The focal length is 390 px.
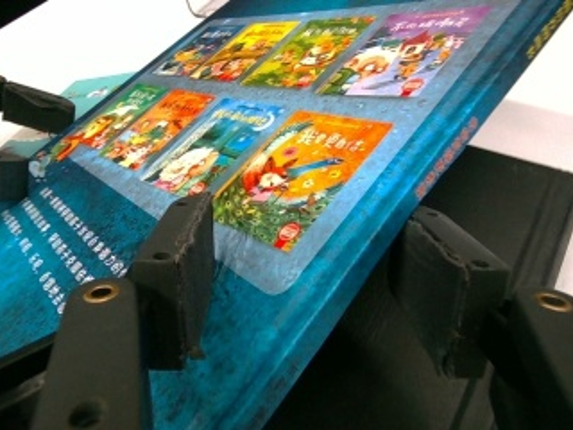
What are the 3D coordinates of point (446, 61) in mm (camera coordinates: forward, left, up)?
(123, -50, 48)

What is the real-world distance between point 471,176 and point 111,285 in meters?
0.145

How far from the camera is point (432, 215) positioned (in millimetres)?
93

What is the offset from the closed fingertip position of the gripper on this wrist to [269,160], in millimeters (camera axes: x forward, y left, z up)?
(19, 10, 25)

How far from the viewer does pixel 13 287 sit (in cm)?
14.9

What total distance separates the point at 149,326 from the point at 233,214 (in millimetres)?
52

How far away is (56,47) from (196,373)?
16.56 inches

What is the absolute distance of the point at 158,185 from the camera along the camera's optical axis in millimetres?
159

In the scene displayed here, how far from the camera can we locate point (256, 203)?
11.4 centimetres

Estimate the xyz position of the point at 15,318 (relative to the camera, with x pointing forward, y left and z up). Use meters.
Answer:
(0.131, 0.094, -0.036)

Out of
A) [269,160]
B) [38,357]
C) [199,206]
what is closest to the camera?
[38,357]

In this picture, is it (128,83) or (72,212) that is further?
(128,83)

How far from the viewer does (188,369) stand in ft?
0.274

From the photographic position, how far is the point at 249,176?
13.0 cm

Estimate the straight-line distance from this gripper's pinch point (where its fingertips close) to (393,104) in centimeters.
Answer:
4.9

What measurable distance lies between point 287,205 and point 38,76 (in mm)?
363

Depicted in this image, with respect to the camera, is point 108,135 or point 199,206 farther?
point 108,135

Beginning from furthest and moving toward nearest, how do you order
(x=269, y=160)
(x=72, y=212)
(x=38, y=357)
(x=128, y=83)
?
(x=128, y=83) > (x=72, y=212) > (x=269, y=160) > (x=38, y=357)

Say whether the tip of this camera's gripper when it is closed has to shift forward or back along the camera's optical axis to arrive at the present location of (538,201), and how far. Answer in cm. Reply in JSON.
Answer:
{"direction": "forward", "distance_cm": 3.7}

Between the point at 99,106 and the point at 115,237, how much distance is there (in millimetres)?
131

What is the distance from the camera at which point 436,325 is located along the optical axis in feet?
0.265

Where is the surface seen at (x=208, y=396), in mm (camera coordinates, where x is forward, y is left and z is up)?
(78, 16, -37)

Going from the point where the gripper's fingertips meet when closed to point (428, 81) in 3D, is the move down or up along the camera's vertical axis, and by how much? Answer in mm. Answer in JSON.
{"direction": "up", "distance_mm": 47}

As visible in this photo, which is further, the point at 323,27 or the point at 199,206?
the point at 323,27

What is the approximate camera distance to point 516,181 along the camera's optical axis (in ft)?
0.513

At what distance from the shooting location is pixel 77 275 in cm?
13.4

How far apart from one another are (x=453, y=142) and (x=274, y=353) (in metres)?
0.066
